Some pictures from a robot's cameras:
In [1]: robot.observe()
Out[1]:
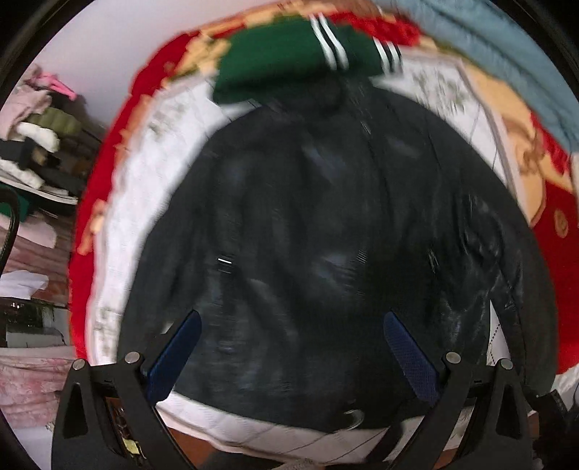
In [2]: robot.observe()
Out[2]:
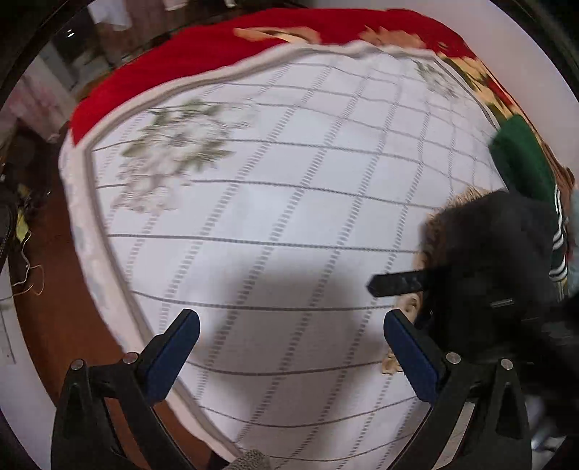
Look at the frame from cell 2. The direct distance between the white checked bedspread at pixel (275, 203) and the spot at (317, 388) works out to 17.8 cm.
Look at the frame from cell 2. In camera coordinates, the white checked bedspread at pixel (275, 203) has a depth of 20.6 cm.
